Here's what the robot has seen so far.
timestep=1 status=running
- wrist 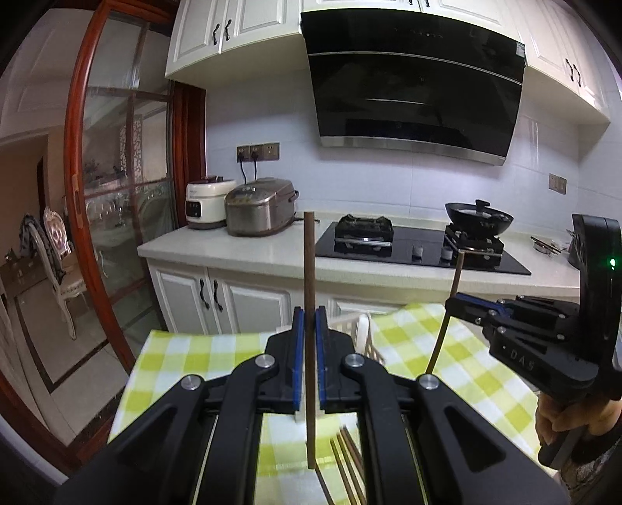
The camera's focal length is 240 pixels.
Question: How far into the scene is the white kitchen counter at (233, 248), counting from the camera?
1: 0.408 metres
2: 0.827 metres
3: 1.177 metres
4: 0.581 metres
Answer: 2

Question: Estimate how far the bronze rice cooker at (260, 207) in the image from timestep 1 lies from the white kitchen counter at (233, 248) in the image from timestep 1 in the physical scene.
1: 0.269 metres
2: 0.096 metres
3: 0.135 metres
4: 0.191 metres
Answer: 4

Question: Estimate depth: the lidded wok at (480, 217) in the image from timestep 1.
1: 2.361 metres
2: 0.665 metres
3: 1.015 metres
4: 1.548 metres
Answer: 2

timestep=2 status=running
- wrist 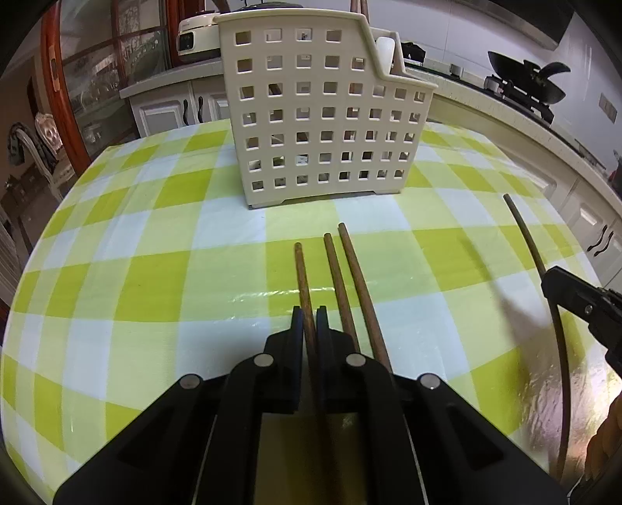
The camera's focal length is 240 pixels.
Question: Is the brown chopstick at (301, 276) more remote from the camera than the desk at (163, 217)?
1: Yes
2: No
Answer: 2

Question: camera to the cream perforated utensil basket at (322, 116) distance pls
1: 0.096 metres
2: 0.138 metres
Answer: 2

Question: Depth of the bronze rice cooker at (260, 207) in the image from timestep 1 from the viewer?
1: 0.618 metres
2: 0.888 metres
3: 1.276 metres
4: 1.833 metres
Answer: 2

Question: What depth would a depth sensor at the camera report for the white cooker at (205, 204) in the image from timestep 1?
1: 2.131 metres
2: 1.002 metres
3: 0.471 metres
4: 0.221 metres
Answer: 2

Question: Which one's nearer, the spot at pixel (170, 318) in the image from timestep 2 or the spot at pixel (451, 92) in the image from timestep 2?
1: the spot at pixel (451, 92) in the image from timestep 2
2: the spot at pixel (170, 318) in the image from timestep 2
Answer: 2

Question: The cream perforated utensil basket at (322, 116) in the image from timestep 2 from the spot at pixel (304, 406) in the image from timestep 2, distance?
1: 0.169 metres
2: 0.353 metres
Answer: 1

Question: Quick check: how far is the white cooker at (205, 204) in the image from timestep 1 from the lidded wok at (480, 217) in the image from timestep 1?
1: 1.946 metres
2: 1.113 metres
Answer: 2

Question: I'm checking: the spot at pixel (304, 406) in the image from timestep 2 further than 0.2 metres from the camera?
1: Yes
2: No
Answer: 2

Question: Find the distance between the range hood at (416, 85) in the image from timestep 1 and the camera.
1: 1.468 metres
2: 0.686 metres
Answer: 2

